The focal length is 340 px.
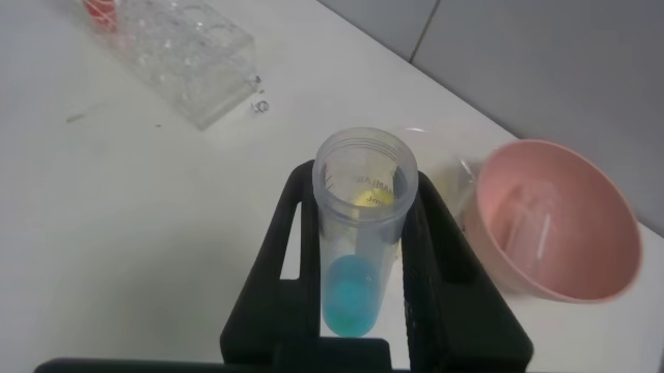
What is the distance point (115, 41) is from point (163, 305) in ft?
0.992

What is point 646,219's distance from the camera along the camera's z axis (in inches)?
15.06

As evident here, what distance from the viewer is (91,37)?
0.390m

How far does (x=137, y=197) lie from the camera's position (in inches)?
12.45

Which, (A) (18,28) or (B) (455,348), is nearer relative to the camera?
(B) (455,348)

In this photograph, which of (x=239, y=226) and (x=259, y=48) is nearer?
(x=239, y=226)

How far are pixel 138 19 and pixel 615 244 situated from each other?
1.721ft

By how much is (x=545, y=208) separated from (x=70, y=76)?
1.732 ft

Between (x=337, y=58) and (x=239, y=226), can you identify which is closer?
(x=239, y=226)

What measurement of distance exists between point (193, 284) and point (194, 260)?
21 millimetres

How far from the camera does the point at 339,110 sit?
39.8 centimetres

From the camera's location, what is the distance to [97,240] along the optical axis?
0.294 m

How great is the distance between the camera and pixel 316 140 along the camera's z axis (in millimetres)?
375

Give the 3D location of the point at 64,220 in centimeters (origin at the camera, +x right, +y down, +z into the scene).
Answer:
(-23.6, 2.7, 29.7)

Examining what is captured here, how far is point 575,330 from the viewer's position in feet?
1.062

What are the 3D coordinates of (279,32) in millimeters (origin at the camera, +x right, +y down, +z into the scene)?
(-66, -208, 441)

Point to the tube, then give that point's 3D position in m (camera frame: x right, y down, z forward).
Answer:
(357, 238), at (0.009, 0.015, 0.104)

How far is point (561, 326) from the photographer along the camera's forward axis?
323 millimetres
